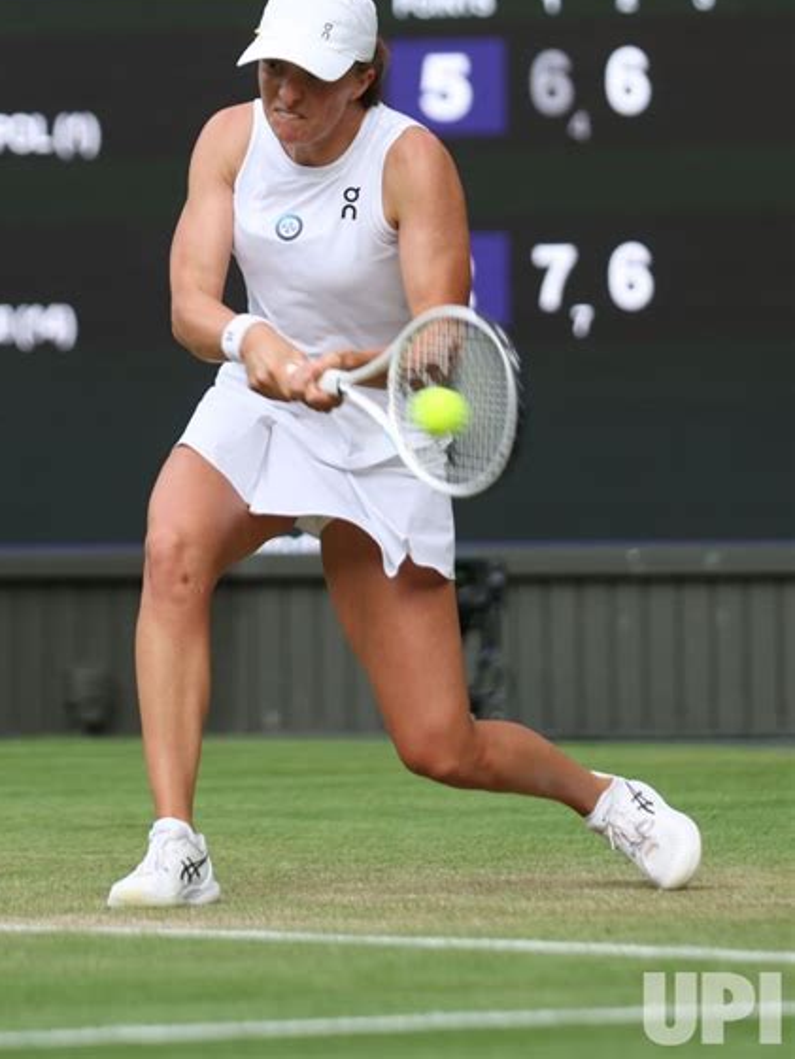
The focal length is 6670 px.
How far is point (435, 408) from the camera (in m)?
12.375
